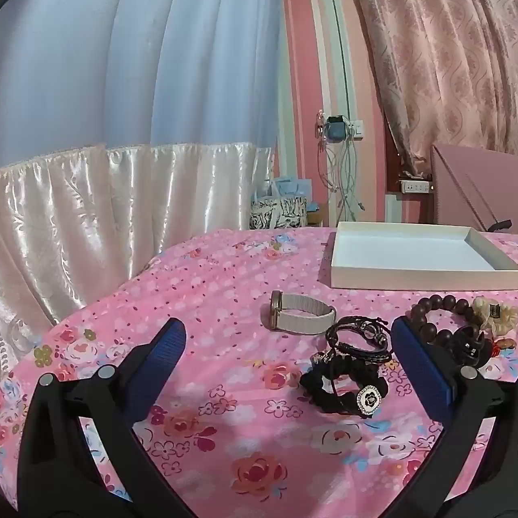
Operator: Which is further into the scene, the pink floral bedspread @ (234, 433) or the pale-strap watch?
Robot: the pale-strap watch
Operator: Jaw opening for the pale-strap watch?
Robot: 7.0 centimeters
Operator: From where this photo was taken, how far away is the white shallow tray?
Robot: 44.1 centimeters
